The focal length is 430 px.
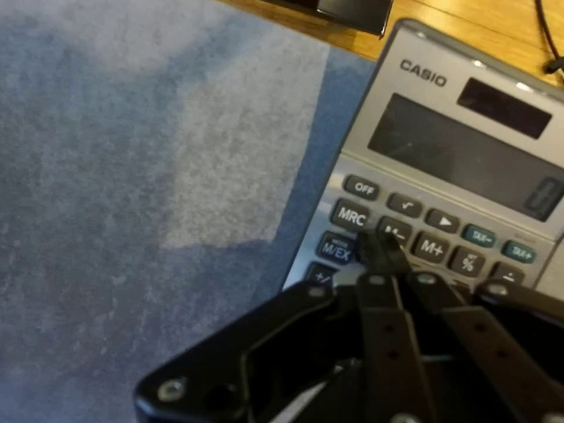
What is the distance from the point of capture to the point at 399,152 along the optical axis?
16.8 centimetres

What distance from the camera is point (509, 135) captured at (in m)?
0.165

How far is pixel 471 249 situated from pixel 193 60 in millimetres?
137

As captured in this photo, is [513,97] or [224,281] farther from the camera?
[224,281]

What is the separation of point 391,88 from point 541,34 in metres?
1.069

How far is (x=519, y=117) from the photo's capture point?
6.38 inches

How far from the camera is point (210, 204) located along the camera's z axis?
7.19 inches

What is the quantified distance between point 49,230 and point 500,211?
0.185 m

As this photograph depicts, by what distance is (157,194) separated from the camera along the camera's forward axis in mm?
181

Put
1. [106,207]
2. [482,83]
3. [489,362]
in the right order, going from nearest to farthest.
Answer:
[489,362] → [482,83] → [106,207]

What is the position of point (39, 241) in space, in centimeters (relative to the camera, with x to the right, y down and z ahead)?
(-10.0, 1.2, 18.1)

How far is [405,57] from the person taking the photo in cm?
15.5

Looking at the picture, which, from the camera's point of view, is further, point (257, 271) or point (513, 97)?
point (257, 271)

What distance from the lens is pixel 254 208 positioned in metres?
0.184

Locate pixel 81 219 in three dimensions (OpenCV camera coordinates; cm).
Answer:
(-8.2, 0.3, 18.1)

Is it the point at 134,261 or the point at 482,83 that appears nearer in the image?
the point at 482,83

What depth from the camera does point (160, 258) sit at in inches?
7.29

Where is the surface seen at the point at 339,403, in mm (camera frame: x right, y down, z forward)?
(11, 37, 83)

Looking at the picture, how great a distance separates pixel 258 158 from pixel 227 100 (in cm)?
2.7

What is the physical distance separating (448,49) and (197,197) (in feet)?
0.370

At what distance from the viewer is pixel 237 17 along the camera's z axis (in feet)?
0.565

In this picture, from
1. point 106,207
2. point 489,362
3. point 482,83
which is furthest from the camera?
point 106,207
